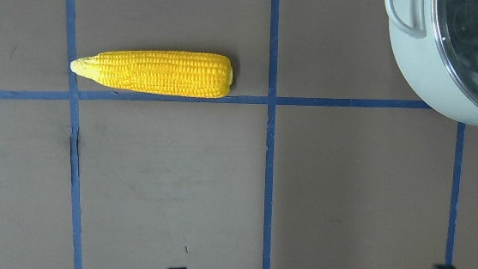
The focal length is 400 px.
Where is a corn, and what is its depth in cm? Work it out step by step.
Position in the image: (165, 72)
Endpoints: (70, 65), (232, 77)
Span in pixels = sqrt((232 - 70)^2 + (77 - 65)^2) = 162 px
Physical span: about 18.6 cm
Distance from the camera = focal length * physical span / span in pixels = 400 * 18.6 / 162 = 45.9 cm
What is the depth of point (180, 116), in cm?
48.9
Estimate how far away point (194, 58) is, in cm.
44.2
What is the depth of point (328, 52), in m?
0.484
